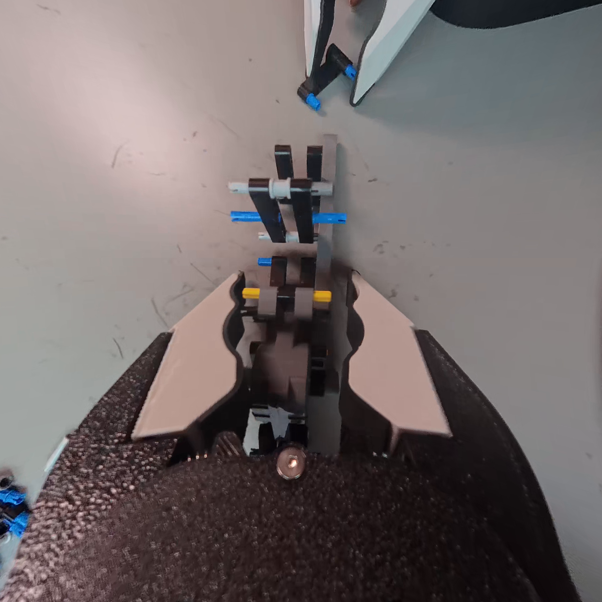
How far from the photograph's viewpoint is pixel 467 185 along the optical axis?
0.155 meters

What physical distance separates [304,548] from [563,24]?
0.294m

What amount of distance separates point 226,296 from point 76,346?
12.2 centimetres

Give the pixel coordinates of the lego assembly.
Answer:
(293,208)

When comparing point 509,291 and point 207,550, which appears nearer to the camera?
point 207,550

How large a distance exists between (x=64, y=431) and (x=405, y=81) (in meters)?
0.305

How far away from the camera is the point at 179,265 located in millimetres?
160

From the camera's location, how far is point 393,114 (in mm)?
160

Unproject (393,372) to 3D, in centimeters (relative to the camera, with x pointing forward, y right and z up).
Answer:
(7.7, 2.8, -2.2)

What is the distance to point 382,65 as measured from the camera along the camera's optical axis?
0.139m

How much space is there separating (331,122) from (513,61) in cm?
11.9

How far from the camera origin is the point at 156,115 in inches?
6.56

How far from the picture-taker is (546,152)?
0.505 ft

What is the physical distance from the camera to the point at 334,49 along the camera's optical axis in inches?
5.83

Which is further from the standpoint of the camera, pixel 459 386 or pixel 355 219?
pixel 355 219

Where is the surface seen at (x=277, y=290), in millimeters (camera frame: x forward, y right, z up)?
(112, -10, 5)

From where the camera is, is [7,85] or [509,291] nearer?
[509,291]

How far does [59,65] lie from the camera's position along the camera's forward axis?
0.171m
